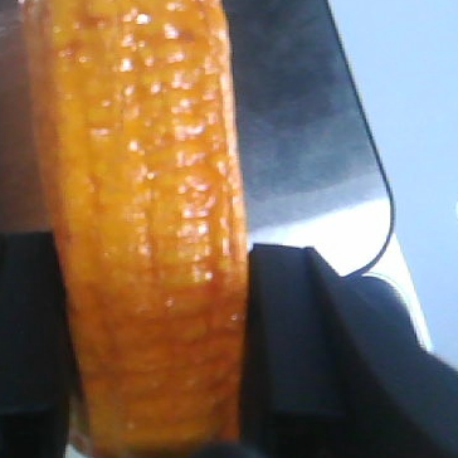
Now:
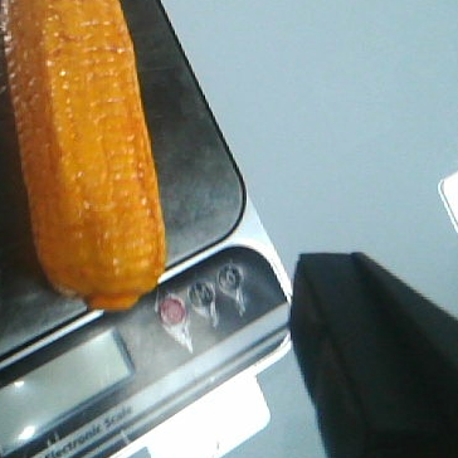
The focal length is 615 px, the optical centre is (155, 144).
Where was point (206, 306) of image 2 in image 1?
hidden
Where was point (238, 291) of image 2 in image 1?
hidden
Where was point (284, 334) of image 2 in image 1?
hidden
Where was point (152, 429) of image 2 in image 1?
out of view
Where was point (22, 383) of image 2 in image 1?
hidden
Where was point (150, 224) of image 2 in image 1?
hidden
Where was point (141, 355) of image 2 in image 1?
hidden
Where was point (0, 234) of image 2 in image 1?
hidden
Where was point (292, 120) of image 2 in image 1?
[428, 134]
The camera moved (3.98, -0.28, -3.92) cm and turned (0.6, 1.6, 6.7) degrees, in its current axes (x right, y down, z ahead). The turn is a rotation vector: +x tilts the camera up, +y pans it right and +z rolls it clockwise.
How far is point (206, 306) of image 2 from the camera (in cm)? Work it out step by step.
Same point in image 1: hidden, so can't triangulate
Depth by eye ≈ 24.8 cm
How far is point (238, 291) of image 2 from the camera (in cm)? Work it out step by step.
Same point in image 1: hidden, so can't triangulate
Depth by eye ≈ 25.4 cm
